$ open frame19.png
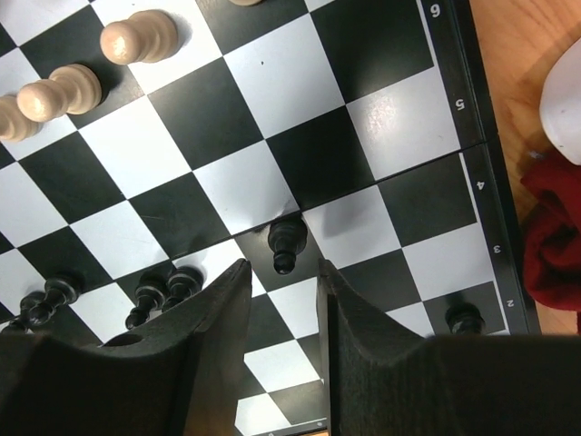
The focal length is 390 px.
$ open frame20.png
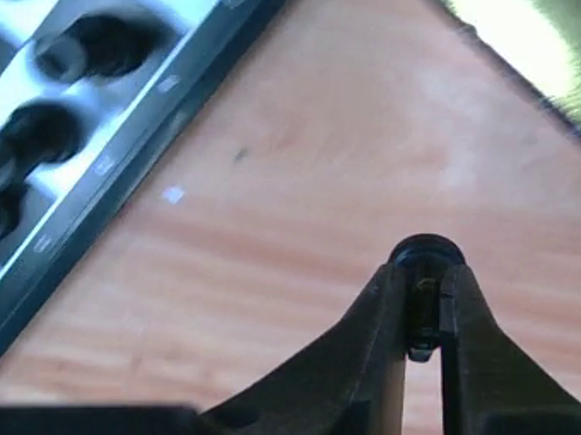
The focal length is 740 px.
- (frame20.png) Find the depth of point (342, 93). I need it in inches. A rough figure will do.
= 9
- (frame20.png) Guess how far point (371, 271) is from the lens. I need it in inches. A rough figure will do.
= 10
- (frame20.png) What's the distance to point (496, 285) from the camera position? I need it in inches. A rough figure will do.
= 10
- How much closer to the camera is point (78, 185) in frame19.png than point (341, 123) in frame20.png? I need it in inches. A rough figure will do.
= 3
